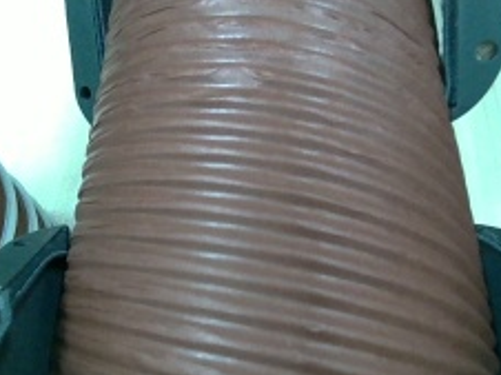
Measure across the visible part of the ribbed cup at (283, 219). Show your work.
Real span: about 6.2 cm
Endpoints: (78, 219), (471, 219)
Span in pixels = 471 - 78 = 393 px
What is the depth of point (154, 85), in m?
0.074
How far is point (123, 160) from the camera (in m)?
0.073
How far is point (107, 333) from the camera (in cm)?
6.1
